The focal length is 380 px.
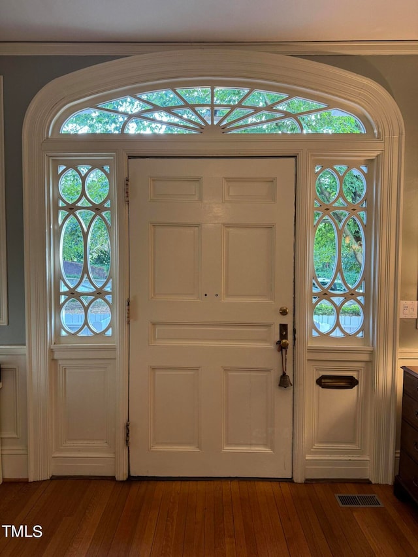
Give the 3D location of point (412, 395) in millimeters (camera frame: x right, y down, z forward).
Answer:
(1207, 693, 2236)

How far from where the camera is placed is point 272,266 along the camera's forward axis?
2.45m

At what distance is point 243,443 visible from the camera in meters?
2.49

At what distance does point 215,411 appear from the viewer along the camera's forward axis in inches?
97.7

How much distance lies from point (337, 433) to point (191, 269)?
1450mm

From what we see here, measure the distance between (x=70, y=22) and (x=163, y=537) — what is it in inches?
114

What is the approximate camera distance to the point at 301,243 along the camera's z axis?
242 cm

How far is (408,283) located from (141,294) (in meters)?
1.73

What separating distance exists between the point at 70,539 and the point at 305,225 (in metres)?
2.20

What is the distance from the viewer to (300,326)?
2441 millimetres

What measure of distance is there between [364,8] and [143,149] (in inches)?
57.0

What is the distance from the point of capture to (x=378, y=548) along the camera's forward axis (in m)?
1.91

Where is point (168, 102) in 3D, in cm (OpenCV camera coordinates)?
(-26, -115, 247)

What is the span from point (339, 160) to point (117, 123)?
1469mm

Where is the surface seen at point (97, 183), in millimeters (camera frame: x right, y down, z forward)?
(-735, -625, 2488)

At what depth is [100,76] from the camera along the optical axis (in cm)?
239

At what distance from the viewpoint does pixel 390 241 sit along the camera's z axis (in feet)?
7.86

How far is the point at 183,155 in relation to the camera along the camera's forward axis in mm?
2418
